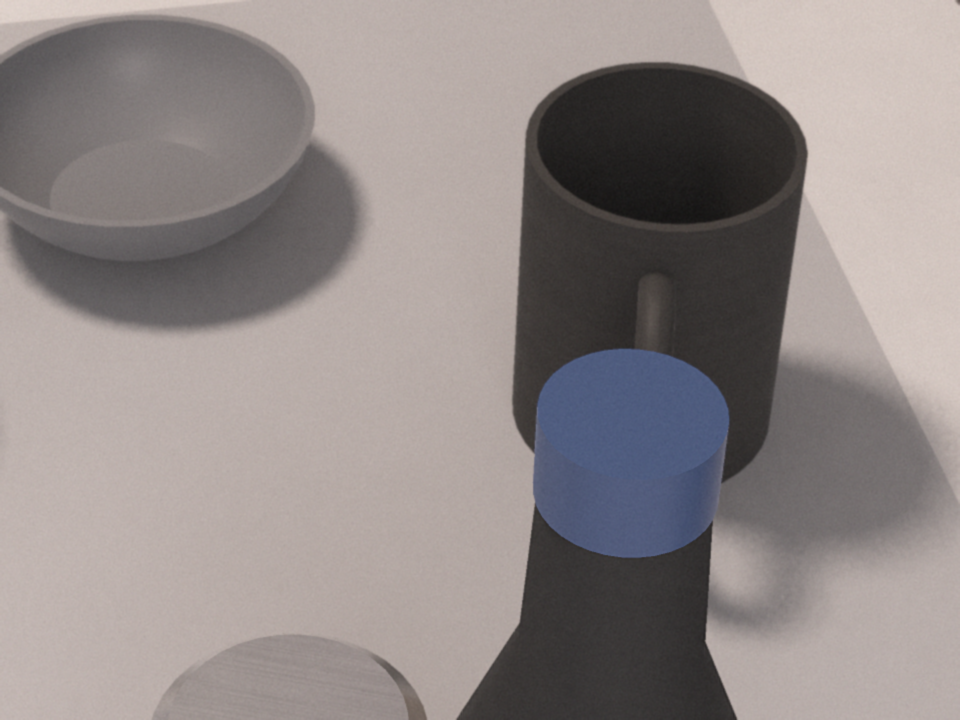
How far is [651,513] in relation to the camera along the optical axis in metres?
0.383

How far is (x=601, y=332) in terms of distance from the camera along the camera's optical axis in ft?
2.188

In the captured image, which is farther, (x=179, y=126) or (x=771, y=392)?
(x=179, y=126)

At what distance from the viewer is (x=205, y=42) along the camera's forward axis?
0.812 metres

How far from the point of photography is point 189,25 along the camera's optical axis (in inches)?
31.94

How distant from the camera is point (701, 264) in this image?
648 mm

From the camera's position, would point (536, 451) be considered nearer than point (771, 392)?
Yes

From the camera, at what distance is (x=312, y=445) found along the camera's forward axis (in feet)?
2.347

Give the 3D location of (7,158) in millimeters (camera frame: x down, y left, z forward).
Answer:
(-64, 149, 787)

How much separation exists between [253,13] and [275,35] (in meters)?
0.016

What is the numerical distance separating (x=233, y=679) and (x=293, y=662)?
0.47 inches

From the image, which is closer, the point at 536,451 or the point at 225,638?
the point at 536,451

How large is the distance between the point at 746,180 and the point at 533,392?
8.5 centimetres

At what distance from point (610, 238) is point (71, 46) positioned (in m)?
0.243

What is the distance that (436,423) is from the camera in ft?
2.375

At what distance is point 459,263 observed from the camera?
2.554 ft

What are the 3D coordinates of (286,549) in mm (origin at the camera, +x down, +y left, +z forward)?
(52, 53, 684)

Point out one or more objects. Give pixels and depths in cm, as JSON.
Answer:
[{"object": "mug", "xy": [656, 272], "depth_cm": 64.8}]
